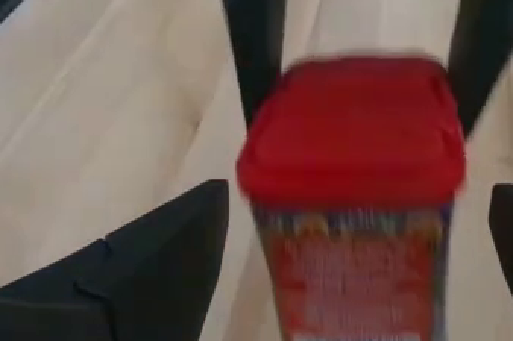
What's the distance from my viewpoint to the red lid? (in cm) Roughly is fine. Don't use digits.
Ten centimetres

